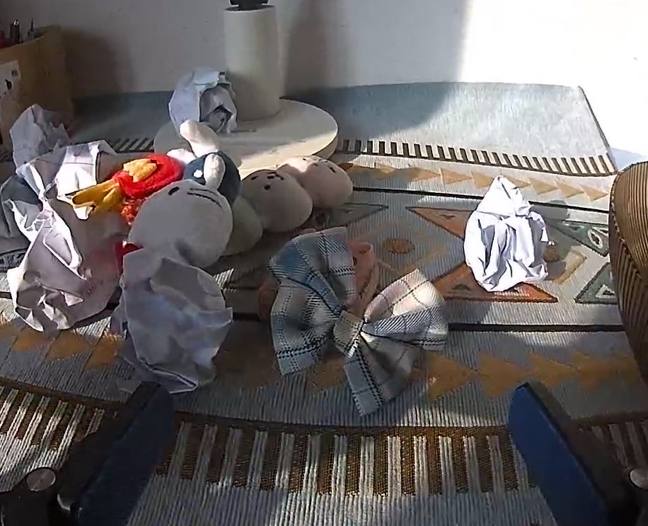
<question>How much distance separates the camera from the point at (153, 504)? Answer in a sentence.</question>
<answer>From the lens, the point at (153, 504) is about 14.1 centimetres away.</answer>
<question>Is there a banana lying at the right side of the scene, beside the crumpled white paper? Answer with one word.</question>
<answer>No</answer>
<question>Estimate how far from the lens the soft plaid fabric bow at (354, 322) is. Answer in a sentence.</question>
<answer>The range from the camera to the soft plaid fabric bow at (354, 322) is 18.1 centimetres.</answer>
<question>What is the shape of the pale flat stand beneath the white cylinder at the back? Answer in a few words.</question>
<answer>Round, like a disc</answer>
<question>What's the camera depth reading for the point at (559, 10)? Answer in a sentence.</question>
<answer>The distance from the camera to the point at (559, 10) is 35.2 centimetres.</answer>
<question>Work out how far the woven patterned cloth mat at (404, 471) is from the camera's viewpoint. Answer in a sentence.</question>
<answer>From the lens, the woven patterned cloth mat at (404, 471) is about 15.6 centimetres away.</answer>
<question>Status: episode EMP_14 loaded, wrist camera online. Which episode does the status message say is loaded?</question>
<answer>The loaded episode is EMP_14.</answer>
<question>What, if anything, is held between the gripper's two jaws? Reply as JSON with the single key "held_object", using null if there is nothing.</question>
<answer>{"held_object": null}</answer>
